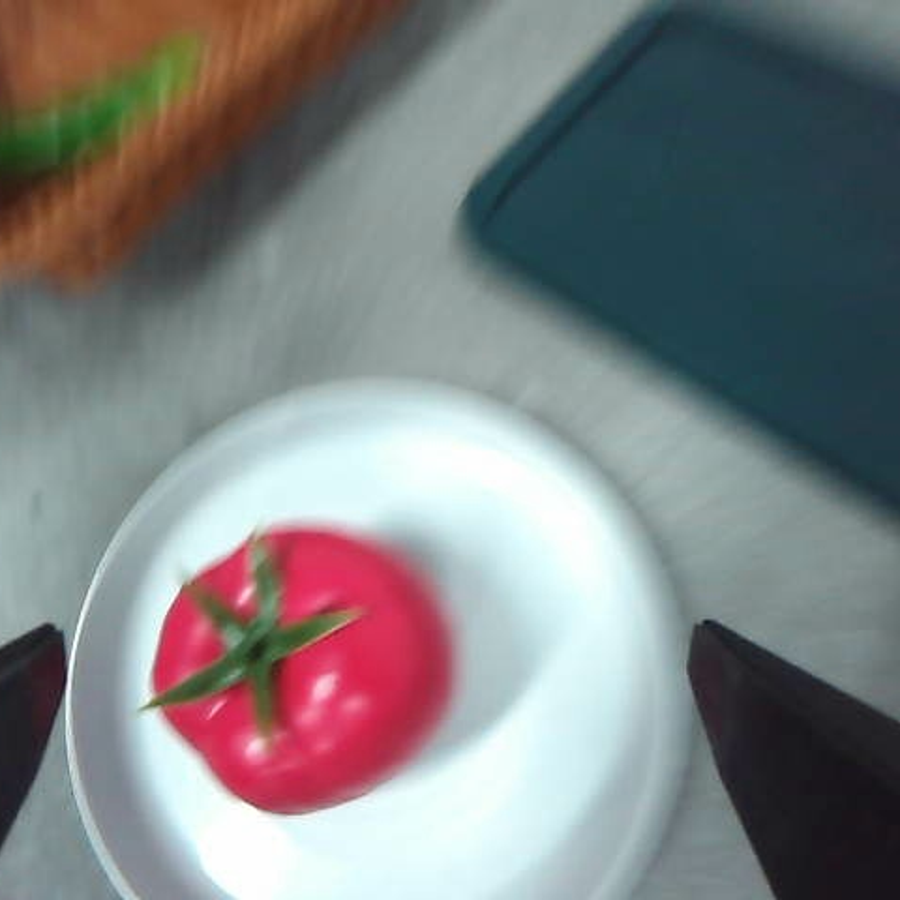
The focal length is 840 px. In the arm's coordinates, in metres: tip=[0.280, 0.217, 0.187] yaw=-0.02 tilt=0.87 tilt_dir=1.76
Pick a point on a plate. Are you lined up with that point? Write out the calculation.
Plate: at (542, 788)
Going straight down, the gripper lands at: (489, 770)
Gap right in the picture ≈ 0.015 m
Gap up in the picture ≈ -0.005 m
Picture right, in the arm's axes = (cos(yaw), sin(yaw)) = (cos(-0.02), sin(-0.02)) = (1.000, -0.020)
Picture up, in the arm's axes = (-sin(yaw), cos(yaw)) = (0.020, 1.000)
Move = gap right × picture right + gap up × picture up = 0.015 × (1.000, -0.020) + (-0.005) × (0.020, 1.000) = (0.015, -0.005) m
Goal = tip + move = (0.280, 0.217) + (0.015, -0.005) = (0.295, 0.212) m
Length of the move = √(0.015² + (-0.005)²) = 0.016 m
Lined up (within 0.02 m)? 0.016 < 0.02, so yes
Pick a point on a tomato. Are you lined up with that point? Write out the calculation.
Tomato: at (300, 664)
Going straight down, the gripper lands at: (489, 770)
Gap right in the picture ≈ -0.040 m
Gap up in the picture ≈ 0.019 m
Picture right, in the arm's axes = (cos(yaw), sin(yaw)) = (cos(-0.02), sin(-0.02)) = (1.000, -0.020)
Picture up, in the arm's axes = (-sin(yaw), cos(yaw)) = (0.020, 1.000)
Move = gap right × picture right + gap up × picture up = -0.040 × (1.000, -0.020) + 0.019 × (0.020, 1.000) = (-0.040, 0.020) m
Goal = tip + move = (0.280, 0.217) + (-0.040, 0.020) = (0.240, 0.237) m
Length of the move = √((-0.040)² + 0.020²) = 0.045 m
Lined up (within 0.02 m)? 0.045 ≥ 0.02, so no
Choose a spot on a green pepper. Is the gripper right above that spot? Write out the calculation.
Green pepper: at (10, 145)
Going straight down, the gripper lands at: (489, 770)
Gap right in the picture ≈ -0.169 m
Gap up in the picture ≈ 0.227 m
Picture right, in the arm's axes = (cos(yaw), sin(yaw)) = (cos(-0.02), sin(-0.02)) = (1.000, -0.020)
Picture up, in the arm's axes = (-sin(yaw), cos(yaw)) = (0.020, 1.000)
Move = gap right × picture right + gap up × picture up = -0.169 × (1.000, -0.020) + 0.227 × (0.020, 1.000) = (-0.164, 0.230) m
Goal = tip + move = (0.280, 0.217) + (-0.164, 0.230) = (0.116, 0.447) m
Length of the move = √((-0.164)² + 0.230²) = 0.282 m
Lined up (within 0.02 m)? 0.282 ≥ 0.02, so no
